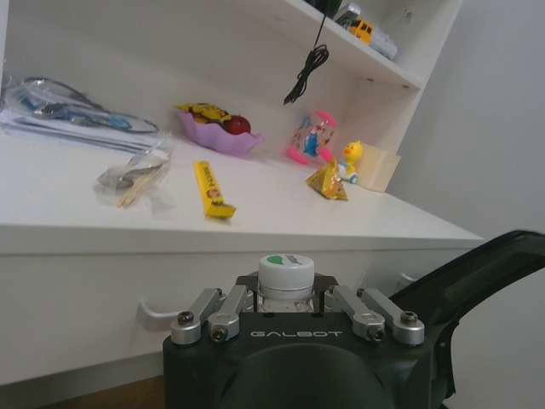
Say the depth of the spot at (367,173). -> 97.0 cm
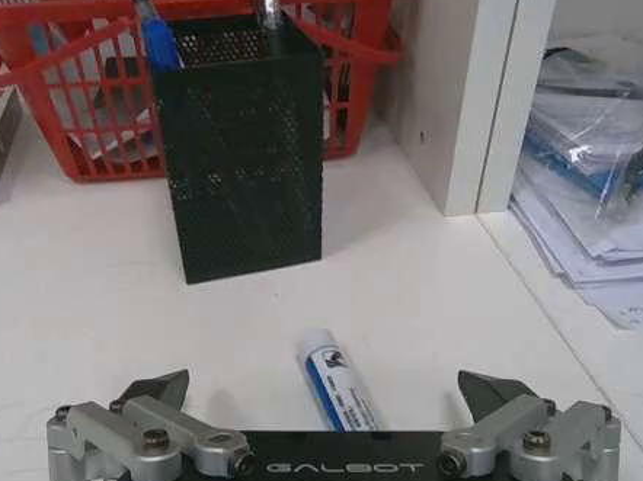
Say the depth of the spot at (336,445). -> 13.4 cm
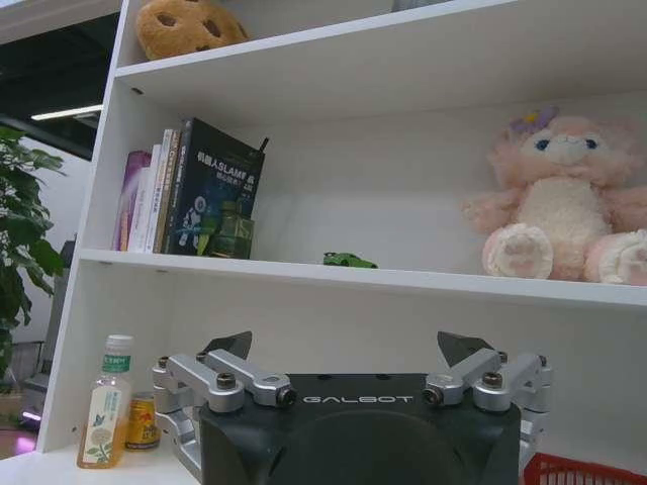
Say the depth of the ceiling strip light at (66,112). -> 548.1 cm
